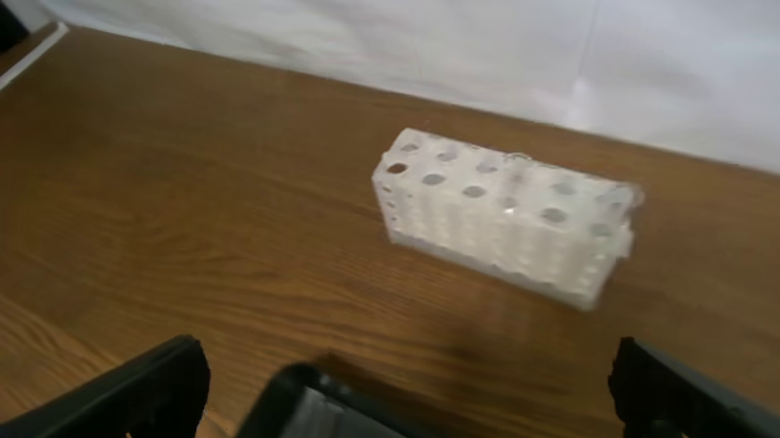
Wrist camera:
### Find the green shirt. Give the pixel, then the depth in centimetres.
This photo doesn't show any green shirt.

